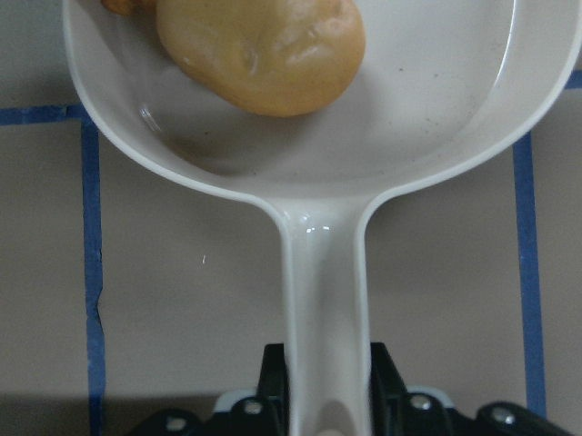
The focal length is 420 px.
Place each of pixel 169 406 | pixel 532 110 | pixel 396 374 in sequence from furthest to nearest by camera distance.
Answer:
1. pixel 169 406
2. pixel 532 110
3. pixel 396 374

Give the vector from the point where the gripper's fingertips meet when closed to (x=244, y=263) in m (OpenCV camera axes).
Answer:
(-0.039, -0.032, 0.074)

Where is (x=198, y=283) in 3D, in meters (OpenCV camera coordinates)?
(-0.052, 0.037, 0.235)

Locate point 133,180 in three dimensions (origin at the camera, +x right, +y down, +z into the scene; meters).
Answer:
(-0.090, -0.021, 0.239)

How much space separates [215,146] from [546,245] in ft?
0.606

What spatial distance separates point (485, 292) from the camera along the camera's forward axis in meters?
0.228

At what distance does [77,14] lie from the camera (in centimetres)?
18.7

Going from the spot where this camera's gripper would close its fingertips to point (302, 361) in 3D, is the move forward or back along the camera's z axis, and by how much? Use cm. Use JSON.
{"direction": "back", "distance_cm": 2.1}

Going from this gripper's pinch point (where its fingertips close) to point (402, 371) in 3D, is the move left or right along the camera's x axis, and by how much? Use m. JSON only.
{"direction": "right", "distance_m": 0.047}

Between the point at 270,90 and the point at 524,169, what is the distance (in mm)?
146

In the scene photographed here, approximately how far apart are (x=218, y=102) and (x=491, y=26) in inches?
5.57

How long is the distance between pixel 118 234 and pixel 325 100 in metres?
0.137

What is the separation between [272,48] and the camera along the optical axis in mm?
184

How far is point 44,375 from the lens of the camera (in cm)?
23.6

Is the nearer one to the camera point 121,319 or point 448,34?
point 448,34

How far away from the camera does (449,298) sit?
0.751ft

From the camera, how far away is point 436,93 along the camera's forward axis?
21.3cm

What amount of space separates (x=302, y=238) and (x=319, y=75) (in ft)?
0.264

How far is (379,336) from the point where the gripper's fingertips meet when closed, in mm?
78

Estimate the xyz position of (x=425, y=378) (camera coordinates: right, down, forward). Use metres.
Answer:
(0.071, 0.086, 0.227)

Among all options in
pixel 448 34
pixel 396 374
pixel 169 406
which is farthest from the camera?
pixel 169 406

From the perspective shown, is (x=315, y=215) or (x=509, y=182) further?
(x=509, y=182)

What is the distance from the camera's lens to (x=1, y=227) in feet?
0.792

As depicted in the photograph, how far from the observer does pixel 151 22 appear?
220mm

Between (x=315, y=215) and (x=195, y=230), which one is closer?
(x=315, y=215)

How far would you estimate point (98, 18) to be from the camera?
201mm

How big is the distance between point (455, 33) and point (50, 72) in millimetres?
225
